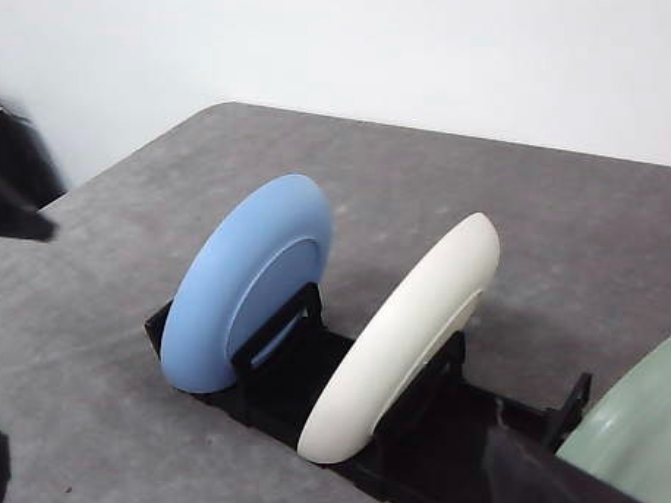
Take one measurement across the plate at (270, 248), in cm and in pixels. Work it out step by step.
Physical span ≈ 18.8 cm
Edges: (165, 375), (321, 191)
Span in the image = √((321 − 165)² + (375 − 191)²) = 241 px
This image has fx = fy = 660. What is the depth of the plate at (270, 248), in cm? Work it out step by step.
Distance from the camera = focal length × physical span / span in the image = 660 × 18.8 / 241 = 51.5 cm
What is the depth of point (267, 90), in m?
1.057
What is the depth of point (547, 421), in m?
0.473
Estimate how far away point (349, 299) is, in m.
0.658
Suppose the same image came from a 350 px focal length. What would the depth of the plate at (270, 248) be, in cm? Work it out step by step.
Distance from the camera = focal length × physical span / span in the image = 350 × 18.8 / 241 = 27.3 cm
